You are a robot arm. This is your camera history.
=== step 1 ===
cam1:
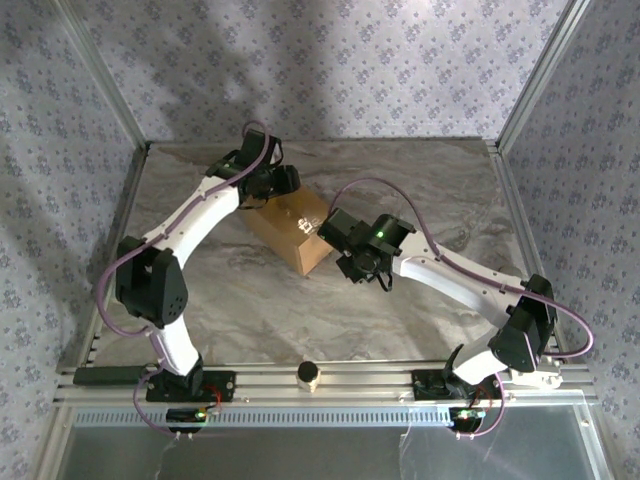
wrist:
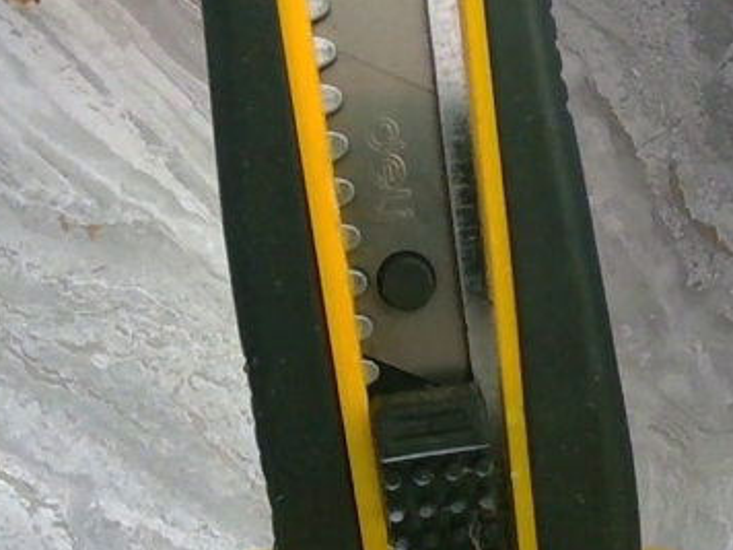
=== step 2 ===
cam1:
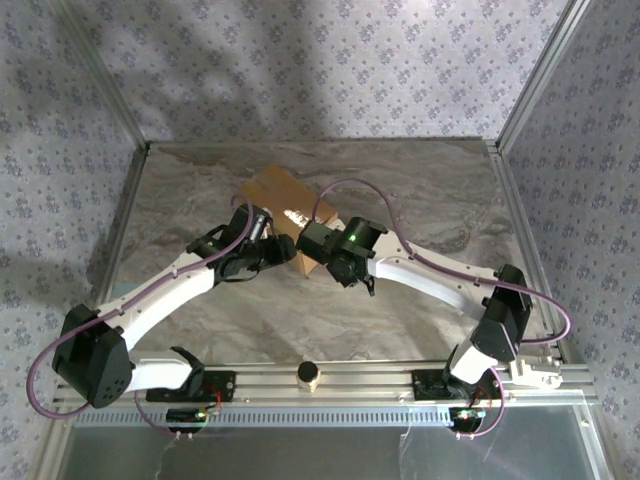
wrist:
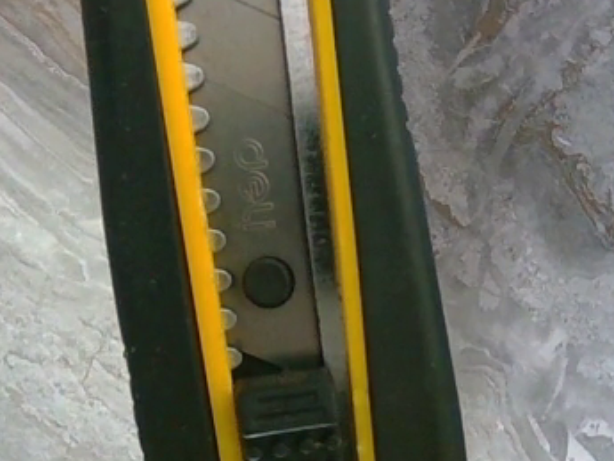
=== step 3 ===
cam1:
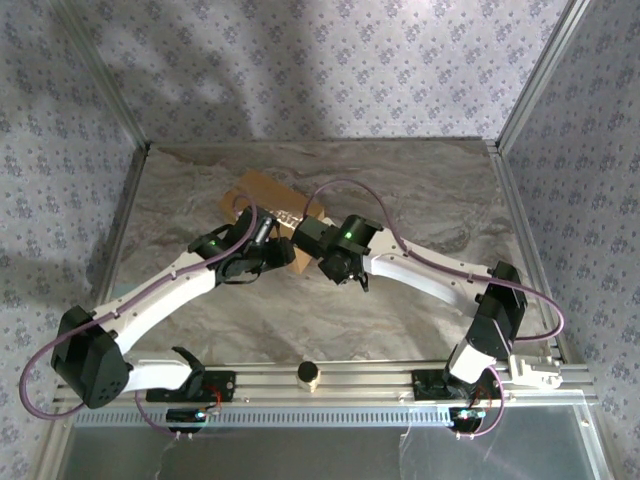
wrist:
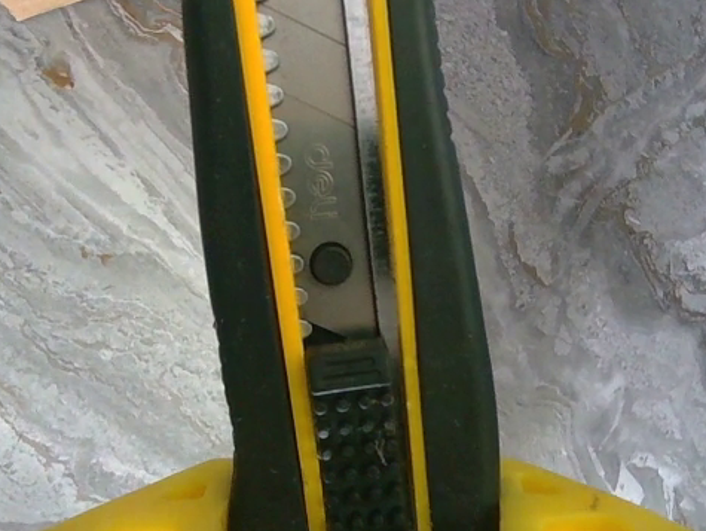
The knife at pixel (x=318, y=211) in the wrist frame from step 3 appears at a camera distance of 3 inches.
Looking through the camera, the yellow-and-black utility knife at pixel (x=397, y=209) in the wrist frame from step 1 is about 3 inches away.
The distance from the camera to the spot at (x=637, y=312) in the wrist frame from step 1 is 11 inches.
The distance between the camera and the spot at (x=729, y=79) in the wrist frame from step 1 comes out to 10 inches.
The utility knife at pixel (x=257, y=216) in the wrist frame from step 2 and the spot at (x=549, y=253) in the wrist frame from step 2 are 10 inches apart.
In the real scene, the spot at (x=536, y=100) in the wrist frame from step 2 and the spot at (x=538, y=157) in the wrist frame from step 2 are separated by 1 inch, point to point.
